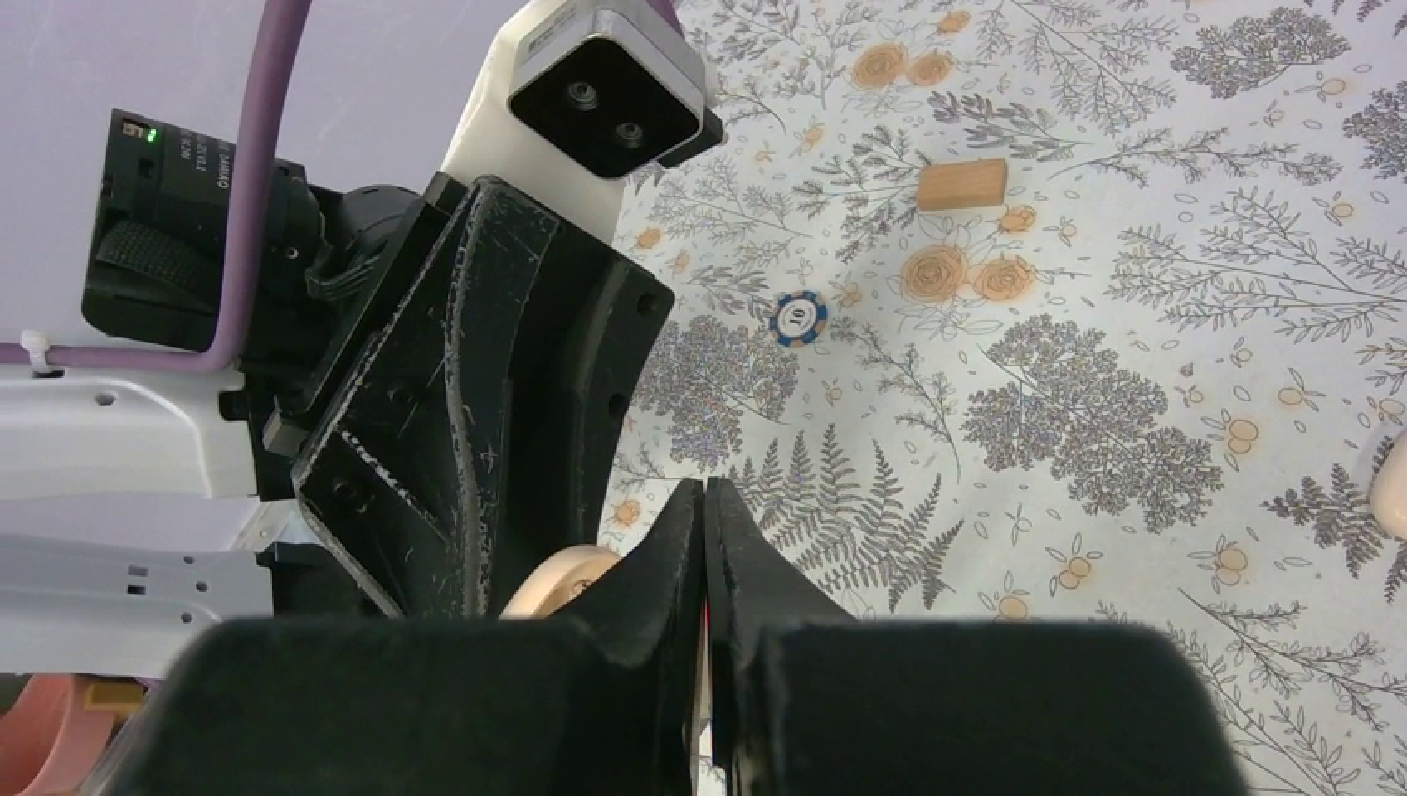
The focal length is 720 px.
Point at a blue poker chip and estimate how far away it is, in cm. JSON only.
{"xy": [798, 319], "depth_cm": 47.0}
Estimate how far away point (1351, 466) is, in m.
0.303
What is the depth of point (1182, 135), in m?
0.387
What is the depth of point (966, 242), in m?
0.430
